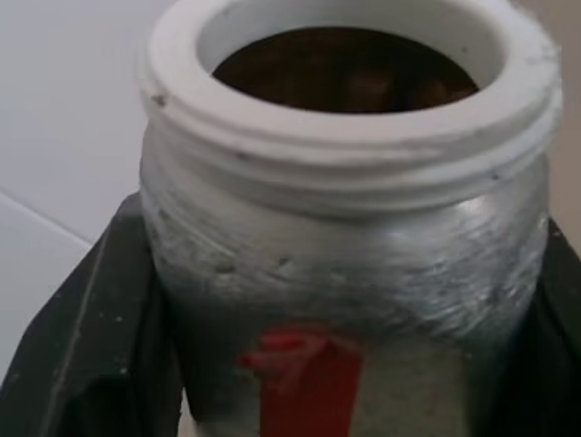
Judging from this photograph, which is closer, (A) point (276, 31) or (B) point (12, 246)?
(A) point (276, 31)

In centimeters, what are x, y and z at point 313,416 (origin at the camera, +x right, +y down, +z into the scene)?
(0.2, 2.1, 6.8)

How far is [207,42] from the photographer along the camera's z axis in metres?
0.063

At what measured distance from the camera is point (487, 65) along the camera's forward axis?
6.4 cm

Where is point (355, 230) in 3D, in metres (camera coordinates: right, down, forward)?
(0.006, 0.001, 0.056)

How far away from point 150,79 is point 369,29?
26 millimetres

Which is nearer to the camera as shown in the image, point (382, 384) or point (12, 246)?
point (382, 384)

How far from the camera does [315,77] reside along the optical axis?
0.236ft

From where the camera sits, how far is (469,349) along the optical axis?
0.066 m

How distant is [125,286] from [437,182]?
35 millimetres

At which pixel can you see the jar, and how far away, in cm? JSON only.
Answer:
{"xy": [349, 254], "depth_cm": 5.7}

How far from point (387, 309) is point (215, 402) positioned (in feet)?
0.084

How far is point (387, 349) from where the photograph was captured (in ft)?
0.204

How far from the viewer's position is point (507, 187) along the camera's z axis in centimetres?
5.9

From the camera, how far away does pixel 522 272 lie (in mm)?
65

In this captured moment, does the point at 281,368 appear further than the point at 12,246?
No

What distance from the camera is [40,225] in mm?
560
